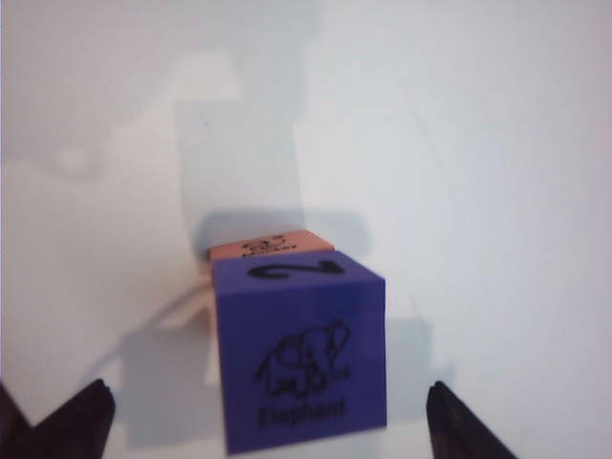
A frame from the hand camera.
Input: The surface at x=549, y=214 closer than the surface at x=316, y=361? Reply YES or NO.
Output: NO
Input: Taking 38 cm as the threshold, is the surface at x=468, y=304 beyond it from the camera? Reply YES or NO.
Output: NO
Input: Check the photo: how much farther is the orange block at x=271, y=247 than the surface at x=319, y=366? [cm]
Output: Approx. 6.2 cm
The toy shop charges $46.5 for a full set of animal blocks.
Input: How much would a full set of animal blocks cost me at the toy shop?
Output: $46.5
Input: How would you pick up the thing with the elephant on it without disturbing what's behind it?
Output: Grip it gently by its left and right sides and lift it slowly, keeping it clear of what's behind.
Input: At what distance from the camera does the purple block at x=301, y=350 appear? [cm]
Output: Approx. 12.4 cm
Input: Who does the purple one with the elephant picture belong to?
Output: I can't tell from the photo who owns it.
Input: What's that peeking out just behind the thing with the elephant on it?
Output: An orange block
